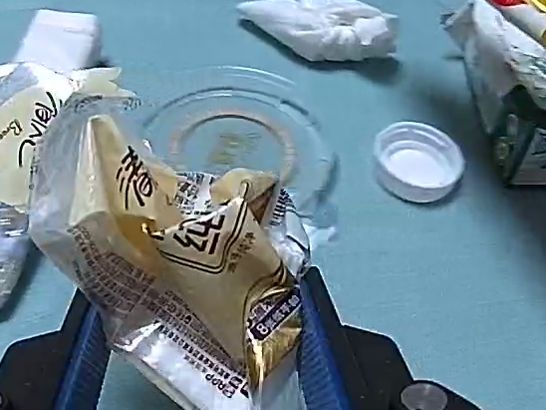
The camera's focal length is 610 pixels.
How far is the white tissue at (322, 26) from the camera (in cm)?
32.3
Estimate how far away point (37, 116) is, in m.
0.125
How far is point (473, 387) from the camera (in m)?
0.187
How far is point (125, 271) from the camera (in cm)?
10.4
